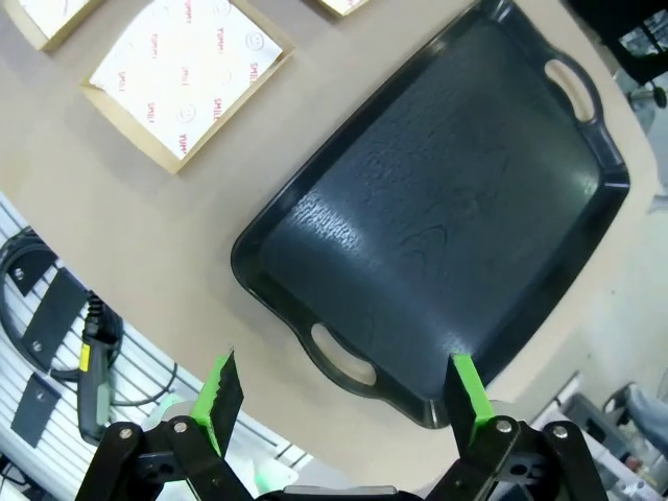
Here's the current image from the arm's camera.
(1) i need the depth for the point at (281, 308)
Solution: About 31.6 centimeters.
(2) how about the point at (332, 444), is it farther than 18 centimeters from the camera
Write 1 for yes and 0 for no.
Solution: 1
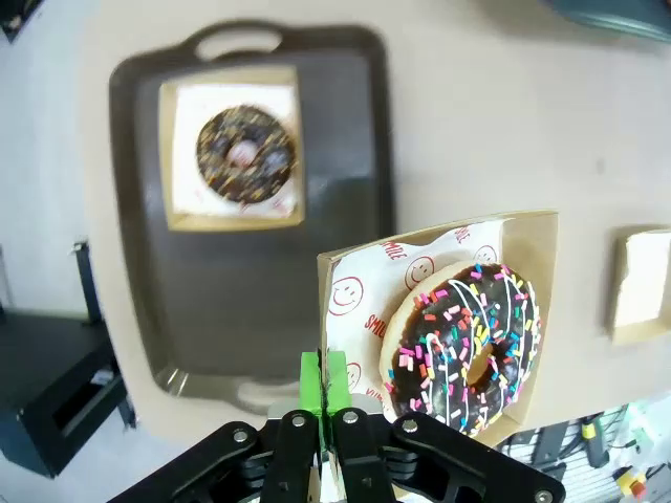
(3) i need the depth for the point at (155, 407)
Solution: About 44.7 centimeters.
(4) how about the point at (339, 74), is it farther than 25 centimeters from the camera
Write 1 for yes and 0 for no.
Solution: 1
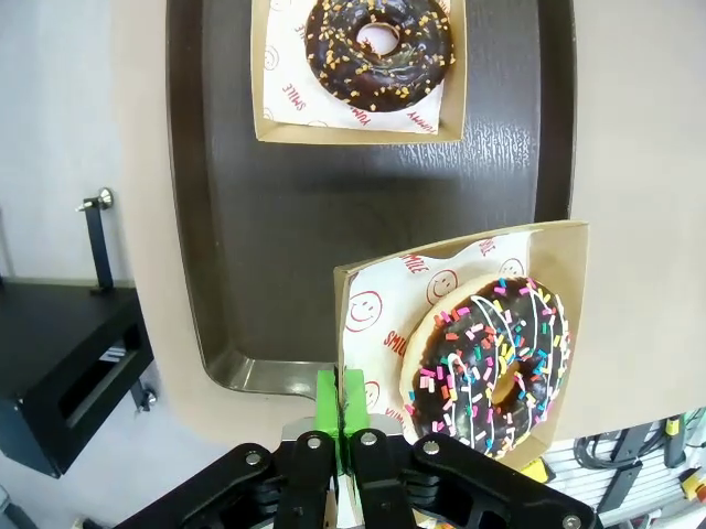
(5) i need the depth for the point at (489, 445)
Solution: About 16.7 centimeters.
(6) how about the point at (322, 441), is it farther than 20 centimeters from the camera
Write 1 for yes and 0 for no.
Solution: 0
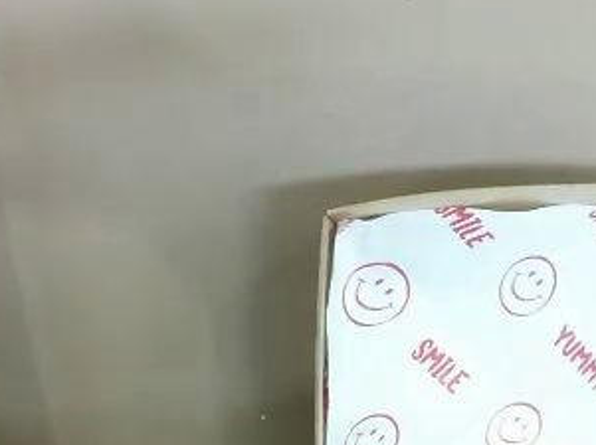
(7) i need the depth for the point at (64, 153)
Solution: About 17.0 centimeters.
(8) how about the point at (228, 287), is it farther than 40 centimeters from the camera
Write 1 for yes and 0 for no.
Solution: 0
